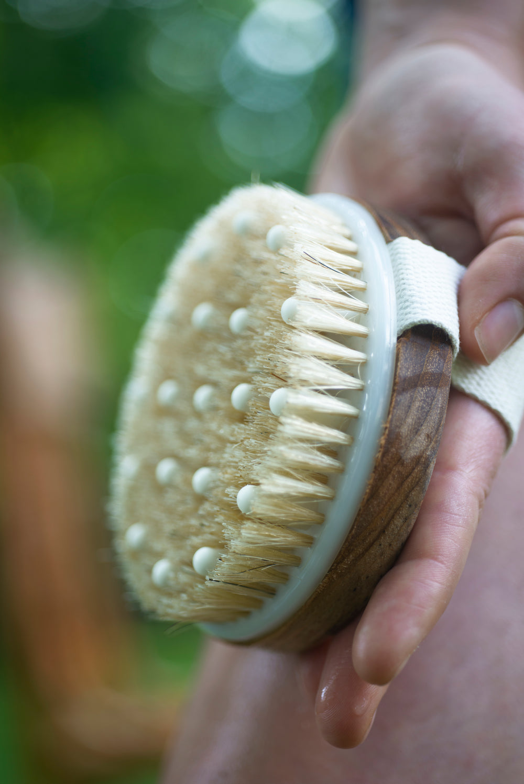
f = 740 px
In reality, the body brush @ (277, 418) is 0.086 m wide.
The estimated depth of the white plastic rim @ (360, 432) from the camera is 0.181 m.
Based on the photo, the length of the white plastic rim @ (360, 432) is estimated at 0.109 m.
